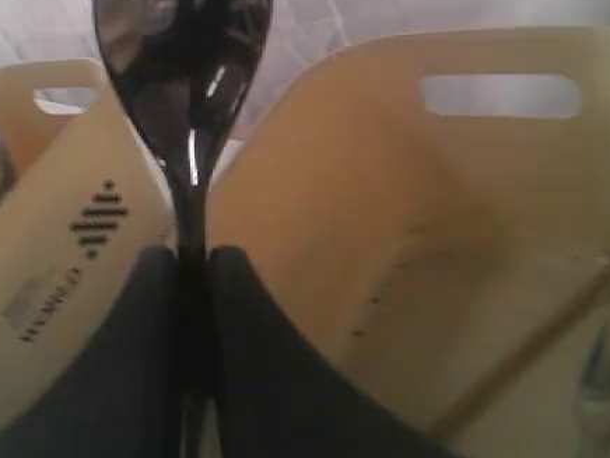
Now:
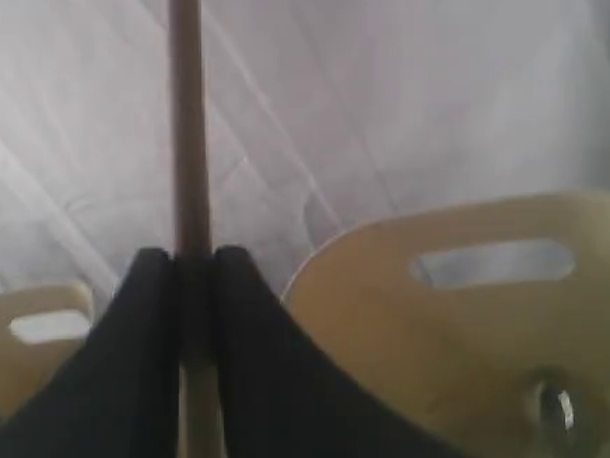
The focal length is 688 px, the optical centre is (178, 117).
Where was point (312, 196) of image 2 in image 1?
[336, 35]
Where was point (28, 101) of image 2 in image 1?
out of view
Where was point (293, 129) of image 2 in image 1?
out of view
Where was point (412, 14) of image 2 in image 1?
out of view
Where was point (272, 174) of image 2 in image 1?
[301, 8]
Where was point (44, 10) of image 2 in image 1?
out of view
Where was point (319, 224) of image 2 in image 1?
hidden
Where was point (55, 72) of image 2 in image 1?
out of view
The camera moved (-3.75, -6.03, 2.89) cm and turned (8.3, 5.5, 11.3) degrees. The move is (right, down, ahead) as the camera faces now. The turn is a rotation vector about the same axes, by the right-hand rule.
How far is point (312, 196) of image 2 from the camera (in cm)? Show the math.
Match in image 1: (336, 35)
Lens distortion: small
With the camera's turn undone = (336, 35) rotated by (-8.3, -5.5, -11.3) degrees = (258, 113)
Disparity in y = 113 - 196 = -83 px
Pixels from centre = 113 - 117 = -4 px
Depth = (focal length * move down - pixels from centre * move ahead) / disparity = (688 * (-6.03) - (-4) * 2.89) / (-83) = (-4148.64 - (-11.56)) / (-83) = -4137.08 / (-83) = 49.8 cm
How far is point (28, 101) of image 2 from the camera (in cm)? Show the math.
Match in image 1: out of view, so can't triangulate
Depth: about 59.4 cm
